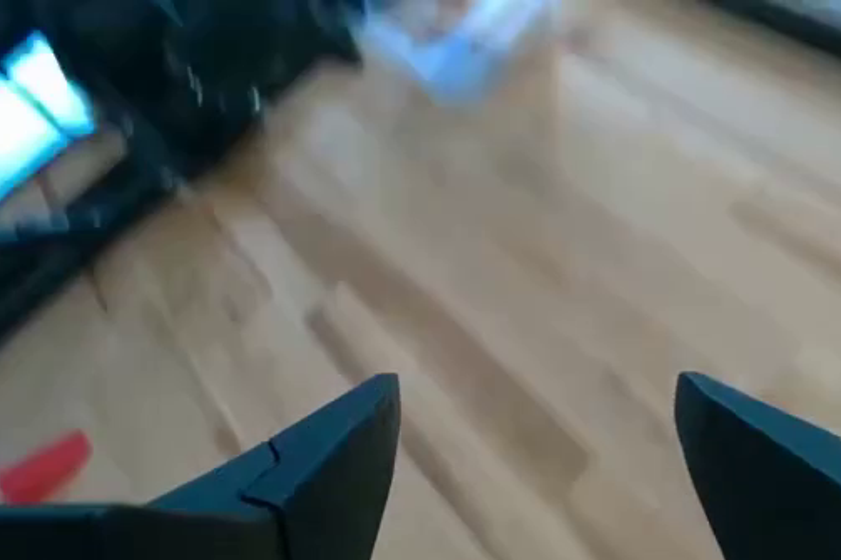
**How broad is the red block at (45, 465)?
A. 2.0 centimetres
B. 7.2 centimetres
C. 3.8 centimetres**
C. 3.8 centimetres

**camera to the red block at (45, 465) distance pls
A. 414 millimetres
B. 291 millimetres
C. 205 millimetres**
A. 414 millimetres

